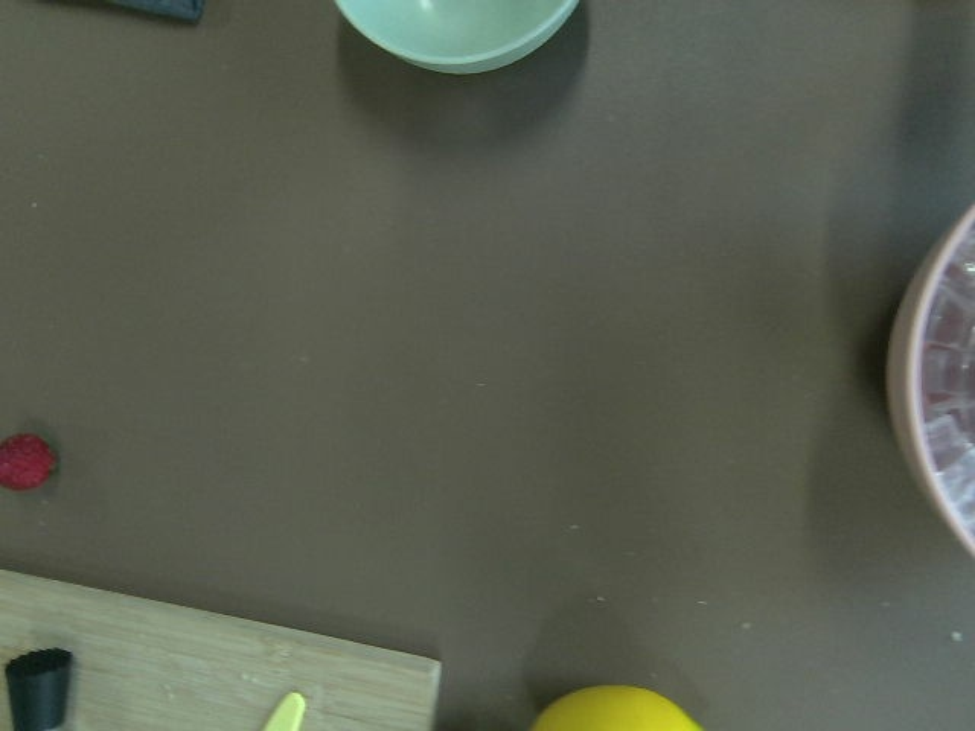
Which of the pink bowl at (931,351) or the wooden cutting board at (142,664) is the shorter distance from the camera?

the pink bowl

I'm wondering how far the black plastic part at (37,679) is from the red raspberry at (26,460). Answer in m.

0.118 meters

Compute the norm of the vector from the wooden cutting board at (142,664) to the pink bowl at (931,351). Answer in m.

0.445 meters

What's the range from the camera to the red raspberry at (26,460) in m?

0.396 meters

